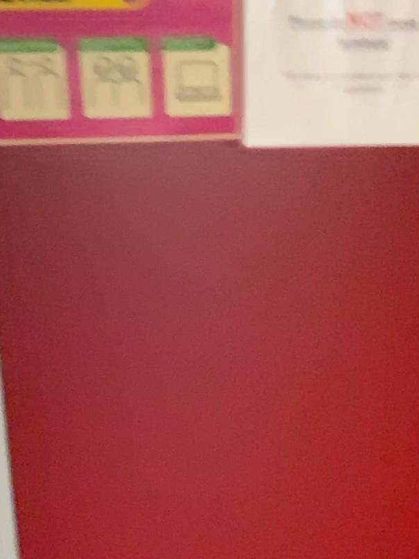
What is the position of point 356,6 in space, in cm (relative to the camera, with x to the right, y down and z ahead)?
(18, -33, 139)

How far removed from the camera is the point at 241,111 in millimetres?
1396

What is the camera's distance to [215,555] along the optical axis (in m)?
1.52

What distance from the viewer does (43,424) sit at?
4.73ft

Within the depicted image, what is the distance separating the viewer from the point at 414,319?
1492 millimetres

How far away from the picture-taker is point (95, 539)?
1484mm

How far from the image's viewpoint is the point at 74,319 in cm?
142

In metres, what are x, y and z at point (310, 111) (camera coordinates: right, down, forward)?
(0.12, -0.21, 1.41)

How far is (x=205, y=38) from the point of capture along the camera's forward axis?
1.37 m

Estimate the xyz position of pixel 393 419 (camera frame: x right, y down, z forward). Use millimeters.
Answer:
(252, 191, 1517)

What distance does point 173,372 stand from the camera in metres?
1.45

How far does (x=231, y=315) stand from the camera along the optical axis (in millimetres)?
1450
